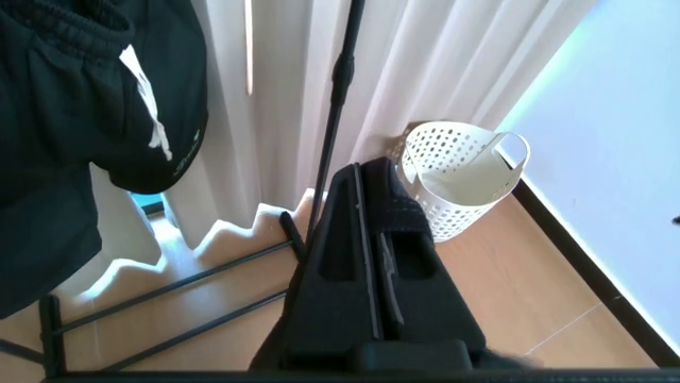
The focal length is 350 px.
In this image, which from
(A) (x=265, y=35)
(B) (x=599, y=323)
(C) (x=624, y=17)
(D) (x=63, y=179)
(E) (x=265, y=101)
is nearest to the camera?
(D) (x=63, y=179)

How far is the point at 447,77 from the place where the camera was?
1104 mm

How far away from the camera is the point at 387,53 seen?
2.824ft

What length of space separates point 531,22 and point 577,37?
0.870 ft

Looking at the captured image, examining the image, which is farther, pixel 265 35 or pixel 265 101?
pixel 265 101

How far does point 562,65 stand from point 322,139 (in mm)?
918

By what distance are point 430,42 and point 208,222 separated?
0.875m

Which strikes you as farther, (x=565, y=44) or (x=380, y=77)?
(x=565, y=44)

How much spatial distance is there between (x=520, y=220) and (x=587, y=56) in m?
0.666

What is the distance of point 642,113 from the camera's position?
3.535 ft

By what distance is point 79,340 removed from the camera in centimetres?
98.1

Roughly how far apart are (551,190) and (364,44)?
1.050 metres

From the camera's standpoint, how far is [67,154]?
13.81 inches

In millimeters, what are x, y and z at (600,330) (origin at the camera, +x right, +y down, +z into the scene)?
(948, 508, 1242)

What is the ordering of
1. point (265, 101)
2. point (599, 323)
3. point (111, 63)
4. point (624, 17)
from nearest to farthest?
point (111, 63) → point (265, 101) → point (624, 17) → point (599, 323)

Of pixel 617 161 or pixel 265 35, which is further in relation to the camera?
pixel 617 161

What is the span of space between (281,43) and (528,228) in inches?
50.17

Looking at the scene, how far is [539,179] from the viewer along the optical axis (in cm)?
144.7

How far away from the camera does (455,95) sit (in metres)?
1.203

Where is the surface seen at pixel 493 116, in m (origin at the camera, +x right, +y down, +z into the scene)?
(0.653, -0.311, 1.459)

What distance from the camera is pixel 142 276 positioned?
3.659 feet

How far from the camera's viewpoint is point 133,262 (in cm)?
111.7

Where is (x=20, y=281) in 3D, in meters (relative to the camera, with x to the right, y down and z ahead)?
(-0.379, 0.109, 0.408)
